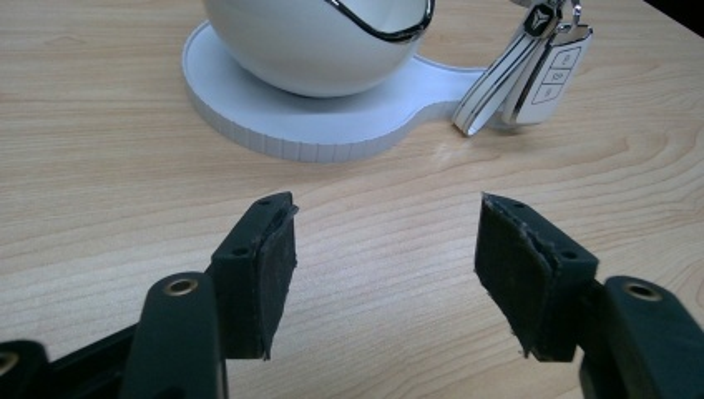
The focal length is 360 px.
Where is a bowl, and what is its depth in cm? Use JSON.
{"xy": [316, 42], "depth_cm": 17.4}
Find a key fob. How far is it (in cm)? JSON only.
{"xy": [548, 75], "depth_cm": 23.2}
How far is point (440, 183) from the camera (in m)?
0.227
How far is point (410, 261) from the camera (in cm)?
18.9
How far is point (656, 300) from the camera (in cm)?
6.2
